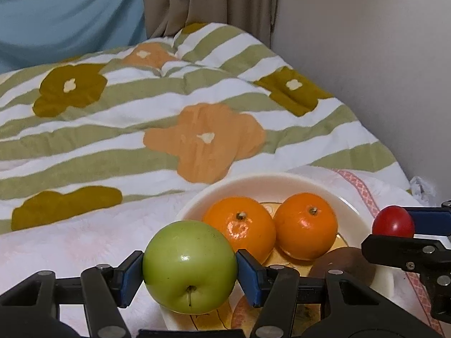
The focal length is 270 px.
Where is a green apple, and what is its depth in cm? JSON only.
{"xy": [190, 262], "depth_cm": 12.3}
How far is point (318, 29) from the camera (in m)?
0.849
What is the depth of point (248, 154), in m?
0.582
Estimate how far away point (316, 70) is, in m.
0.968
